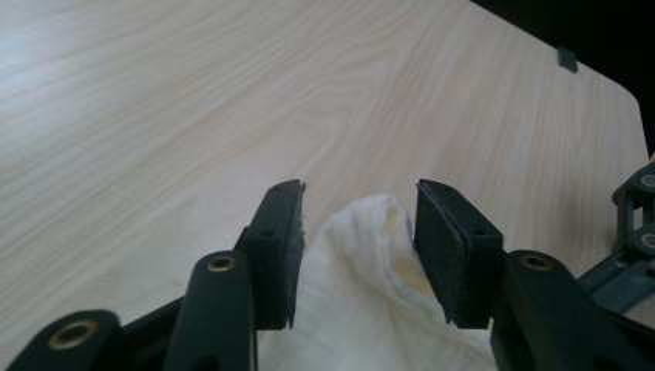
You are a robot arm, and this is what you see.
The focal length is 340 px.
depth from camera for the spot at x=593, y=81
No need to be exact. Tell me briefly.
About 36 cm from the camera.
need distance the spot at x=125, y=218 to the spot at x=215, y=141
No need to be exact. Tell me briefly.
Just about 6 cm.
Can you tell me which is farther away, the spot at x=215, y=141 or the spot at x=125, y=218? Answer in a sentence.
The spot at x=215, y=141 is the more distant one.
How much more distant from the viewpoint is the spot at x=414, y=78 than the spot at x=111, y=300? No need to be exact. Tell me briefly.
Around 14 cm deeper.
Which one is more distant from the lens: the spot at x=59, y=76 or the spot at x=606, y=183? Tell me briefly.
Farther: the spot at x=606, y=183
For the log: distance between the spot at x=593, y=81 and the spot at x=414, y=78? No need to be exact. Answer in a sentence.
My estimate is 25 cm.
